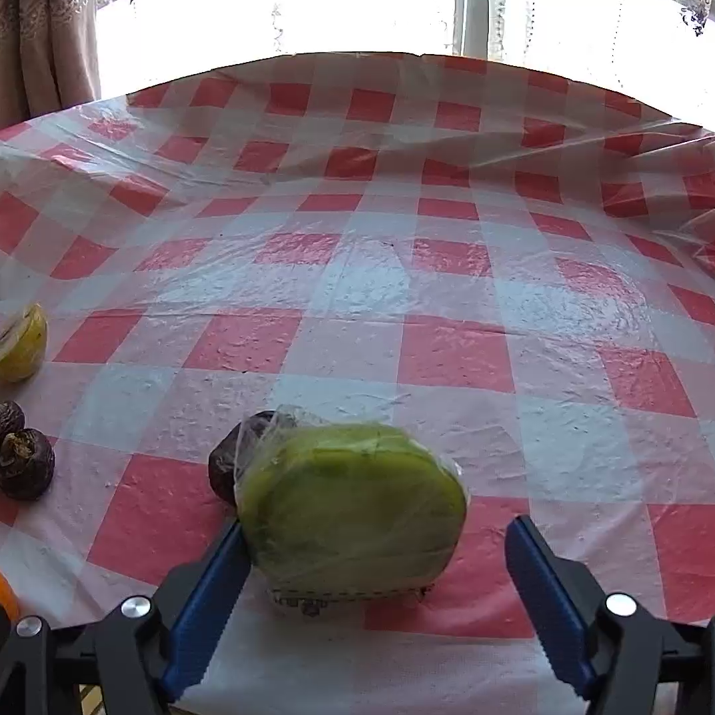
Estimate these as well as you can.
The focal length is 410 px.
Query: How wide should I open the fingers to get around the plastic-wrapped green fruit at pixel x=353, y=511? Roughly is fine.
Result: approximately 6cm
Query: What is the distance between the camera and the plastic-wrapped green fruit at pixel x=353, y=511? Roughly is fine.
Result: approximately 10cm
